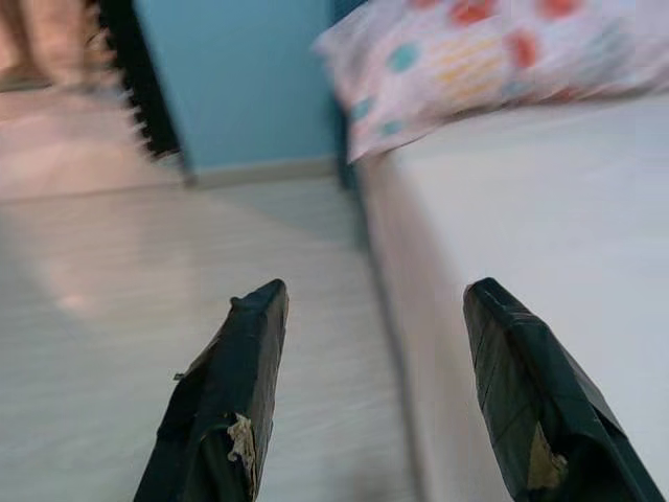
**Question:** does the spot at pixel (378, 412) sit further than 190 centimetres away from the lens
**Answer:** no

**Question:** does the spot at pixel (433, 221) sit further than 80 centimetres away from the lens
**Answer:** no

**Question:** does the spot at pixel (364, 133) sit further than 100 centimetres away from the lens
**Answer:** no

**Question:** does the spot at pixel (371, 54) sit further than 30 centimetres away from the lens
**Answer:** yes

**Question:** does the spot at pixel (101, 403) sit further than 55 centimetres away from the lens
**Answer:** yes

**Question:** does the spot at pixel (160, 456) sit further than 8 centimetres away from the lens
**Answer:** no

